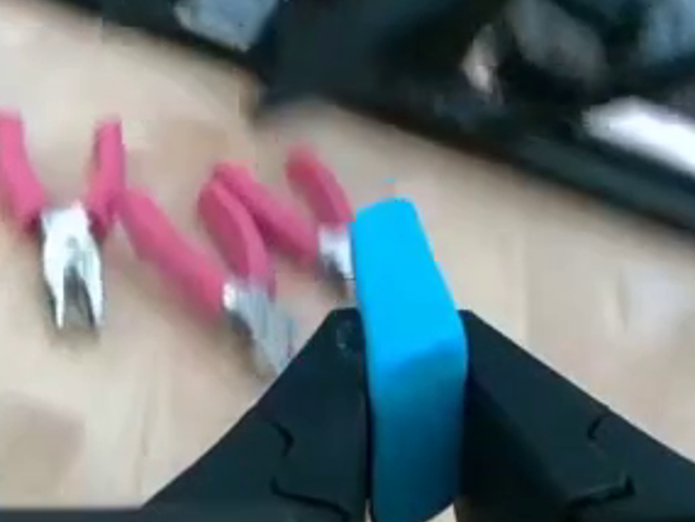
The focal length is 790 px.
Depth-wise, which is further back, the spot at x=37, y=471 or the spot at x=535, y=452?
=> the spot at x=37, y=471
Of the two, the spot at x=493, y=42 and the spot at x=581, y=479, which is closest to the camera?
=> the spot at x=581, y=479
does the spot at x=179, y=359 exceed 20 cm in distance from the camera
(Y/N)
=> Y
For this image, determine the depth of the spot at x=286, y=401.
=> 7.8 cm
